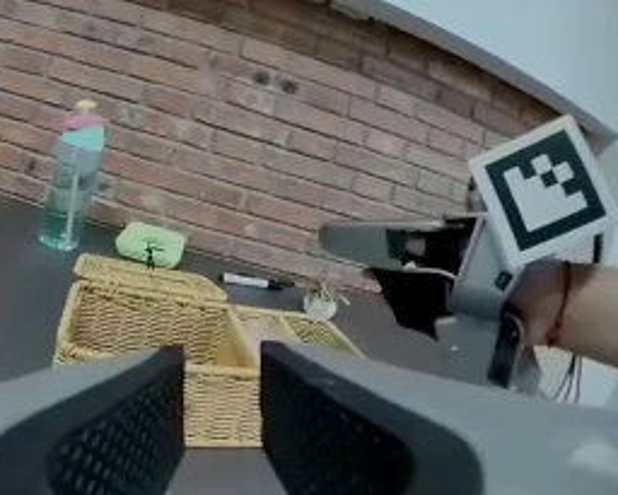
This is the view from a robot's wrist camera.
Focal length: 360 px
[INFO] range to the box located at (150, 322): 38.8 centimetres
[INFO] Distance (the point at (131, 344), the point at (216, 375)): 14.8 centimetres
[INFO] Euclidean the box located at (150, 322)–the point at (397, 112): 80.1 centimetres
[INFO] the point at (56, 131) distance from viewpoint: 68.6 centimetres
